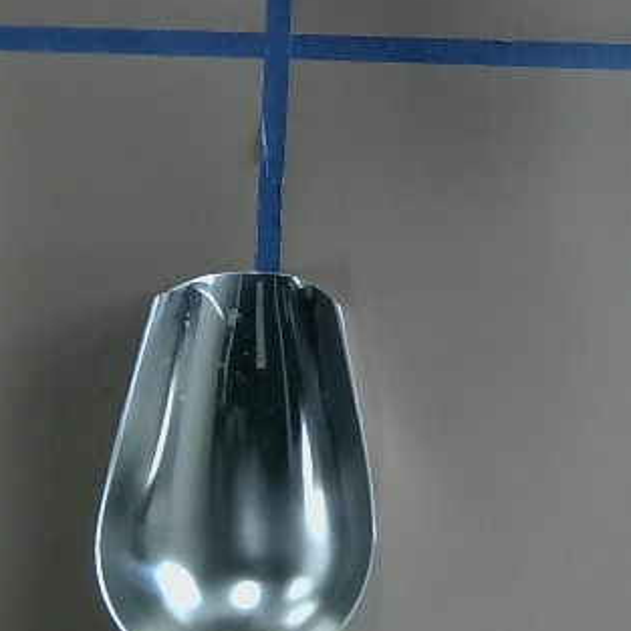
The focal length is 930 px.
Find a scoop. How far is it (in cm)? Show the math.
Pixel: (234, 535)
Opposite edges: (99, 515), (367, 572)
Span in pixels = sqrt((367 - 99)**2 + (572 - 515)**2) = 274 px
Physical span ~ 9.8 cm
Distance = focal length * physical span / span in pixels = 930 * 9.8 / 274 = 33.3 cm
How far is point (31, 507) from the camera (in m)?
0.370
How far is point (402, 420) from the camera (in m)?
0.369
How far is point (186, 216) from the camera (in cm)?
37.0
